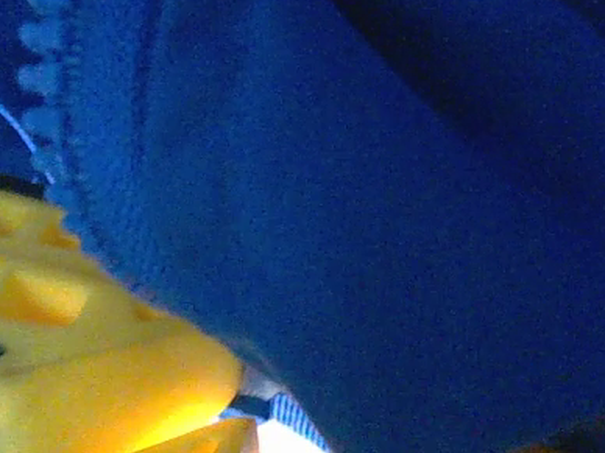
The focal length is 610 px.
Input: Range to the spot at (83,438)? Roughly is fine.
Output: 0.08 metres from the camera.
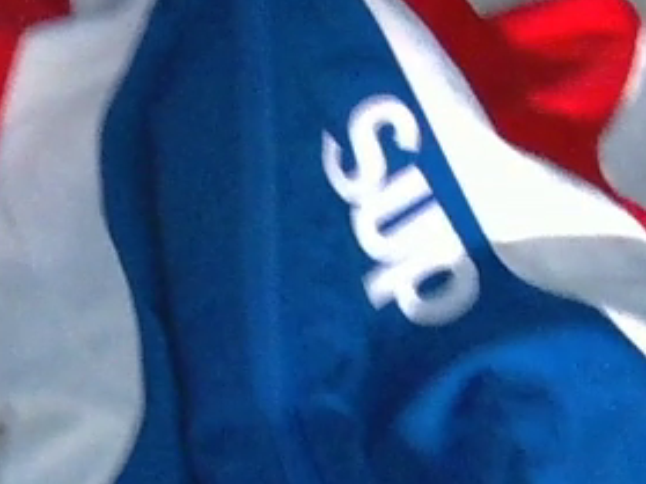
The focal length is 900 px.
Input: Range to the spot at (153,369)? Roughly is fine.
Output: 0.30 metres from the camera.
